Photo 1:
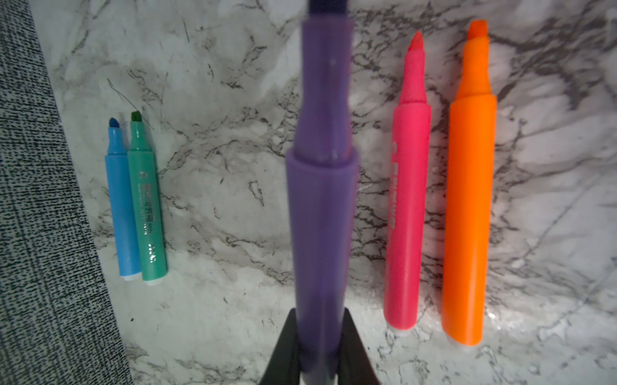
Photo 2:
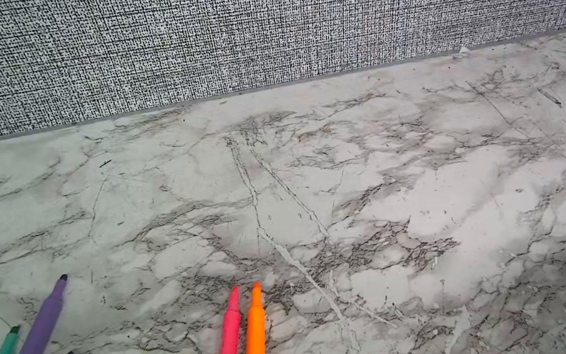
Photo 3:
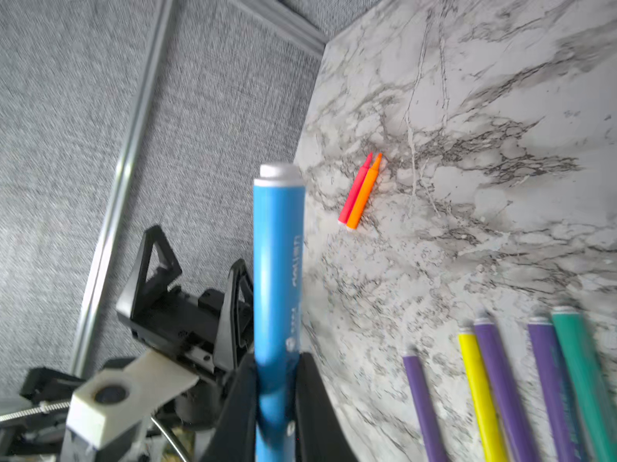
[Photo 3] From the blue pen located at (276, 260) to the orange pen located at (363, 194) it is 37.7 centimetres.
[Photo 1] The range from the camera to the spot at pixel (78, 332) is 24.7 centimetres.
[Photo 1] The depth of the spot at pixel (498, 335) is 9.9 centimetres.
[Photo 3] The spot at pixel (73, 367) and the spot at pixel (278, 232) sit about 84.6 centimetres from each other.
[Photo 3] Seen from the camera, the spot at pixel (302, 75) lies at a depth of 74.3 centimetres.
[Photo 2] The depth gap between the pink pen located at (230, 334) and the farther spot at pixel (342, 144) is 15.3 centimetres.
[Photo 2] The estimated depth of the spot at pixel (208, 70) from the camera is 56.3 centimetres.
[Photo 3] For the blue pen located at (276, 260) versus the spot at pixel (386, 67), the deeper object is the spot at pixel (386, 67).
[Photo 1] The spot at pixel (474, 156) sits 8.1 centimetres from the camera.
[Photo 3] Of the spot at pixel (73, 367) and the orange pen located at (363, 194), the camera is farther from the spot at pixel (73, 367).
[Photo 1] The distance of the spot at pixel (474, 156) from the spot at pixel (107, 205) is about 27.9 centimetres.
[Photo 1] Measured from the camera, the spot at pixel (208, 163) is 14.6 centimetres away.
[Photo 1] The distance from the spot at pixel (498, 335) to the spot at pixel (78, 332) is 39.5 centimetres.
